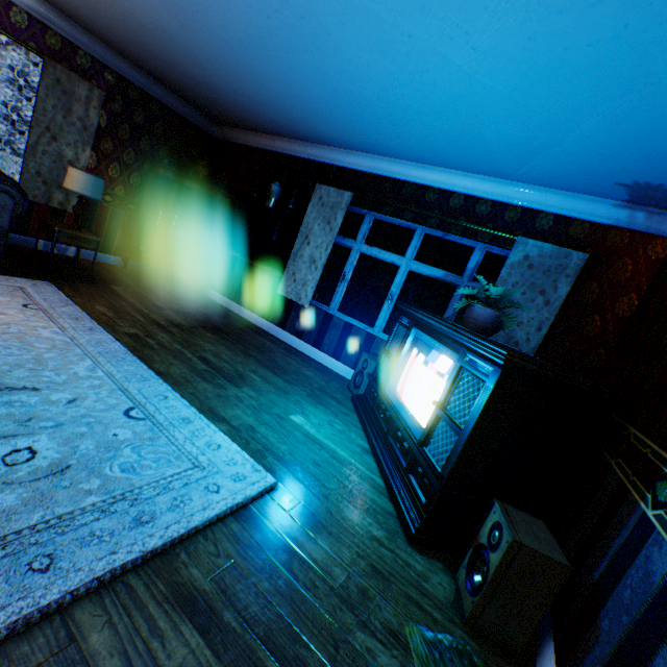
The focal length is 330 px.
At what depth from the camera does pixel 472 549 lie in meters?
2.02

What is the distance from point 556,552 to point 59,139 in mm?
7235

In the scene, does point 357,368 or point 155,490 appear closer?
point 155,490

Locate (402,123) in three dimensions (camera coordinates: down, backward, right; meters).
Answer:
(-2.32, -3.68, 0.76)

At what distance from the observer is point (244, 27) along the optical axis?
3.11 m

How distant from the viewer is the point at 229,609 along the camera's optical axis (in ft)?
4.59

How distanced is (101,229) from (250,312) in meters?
2.94

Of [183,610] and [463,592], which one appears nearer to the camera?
[183,610]

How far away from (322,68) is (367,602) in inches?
167

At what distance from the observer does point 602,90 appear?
221cm

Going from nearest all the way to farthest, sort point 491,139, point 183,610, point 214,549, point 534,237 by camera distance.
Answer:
1. point 183,610
2. point 214,549
3. point 491,139
4. point 534,237

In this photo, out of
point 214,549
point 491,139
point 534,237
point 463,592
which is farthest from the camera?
point 534,237

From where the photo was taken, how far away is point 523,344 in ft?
12.7

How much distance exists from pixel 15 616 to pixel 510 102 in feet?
13.3

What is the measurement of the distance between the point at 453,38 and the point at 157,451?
132 inches

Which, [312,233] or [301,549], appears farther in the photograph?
[312,233]

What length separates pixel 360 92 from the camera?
3.40 metres

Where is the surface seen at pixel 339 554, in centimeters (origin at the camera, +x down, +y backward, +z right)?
(125, -188, 3)

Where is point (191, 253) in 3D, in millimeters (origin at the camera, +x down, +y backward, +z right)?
(-1637, -6848, -2921)

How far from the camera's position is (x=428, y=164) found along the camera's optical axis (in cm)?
445

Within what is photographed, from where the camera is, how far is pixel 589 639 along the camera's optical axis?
4.60 ft

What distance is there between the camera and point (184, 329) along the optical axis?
173 inches

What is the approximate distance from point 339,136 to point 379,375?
3.41 meters
